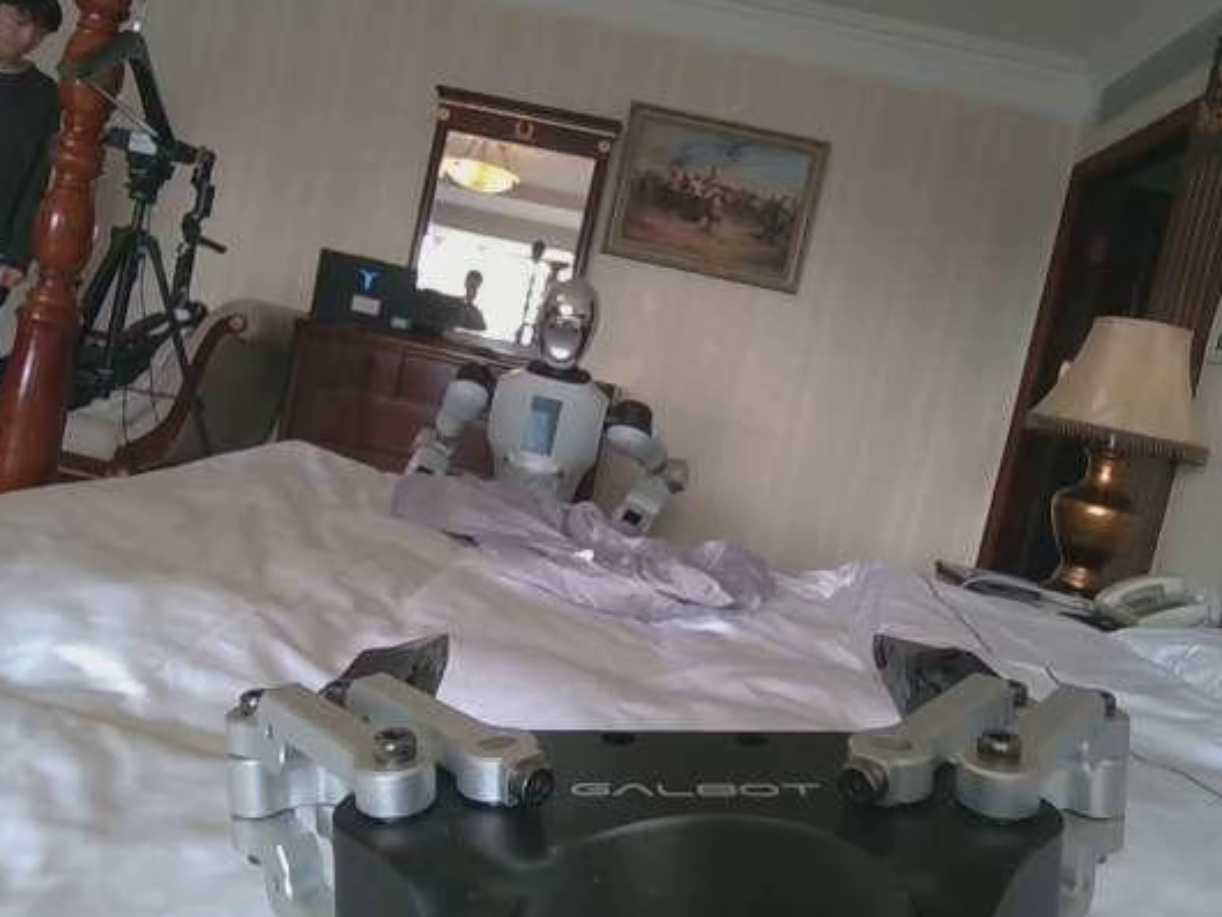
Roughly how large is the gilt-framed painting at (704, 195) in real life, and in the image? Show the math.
True size ≈ 77.6 cm
Edges: (620, 177), (810, 218)
Size in pixels = √((810 − 620)² + (218 − 177)²) = 194 px
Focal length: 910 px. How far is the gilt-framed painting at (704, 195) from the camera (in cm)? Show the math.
Distance from the camera = focal length × true size / size in pixels = 910 × 77.6 / 194 = 364.0 cm
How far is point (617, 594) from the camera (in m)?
1.151
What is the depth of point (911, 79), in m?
3.564
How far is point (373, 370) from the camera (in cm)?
322.8
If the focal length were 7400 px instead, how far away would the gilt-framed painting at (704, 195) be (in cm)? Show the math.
Distance from the camera = focal length × true size / size in pixels = 7400 × 77.6 / 194 = 2960.0 cm
